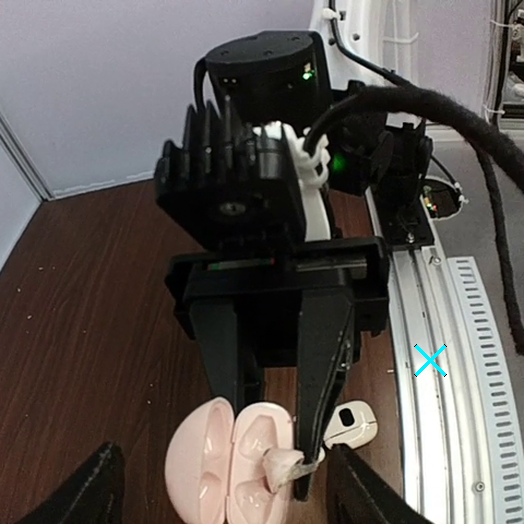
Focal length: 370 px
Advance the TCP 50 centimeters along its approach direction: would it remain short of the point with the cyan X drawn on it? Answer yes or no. No
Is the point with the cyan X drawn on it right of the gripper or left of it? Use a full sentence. To center on the point with the cyan X drawn on it, the arm must translate right.
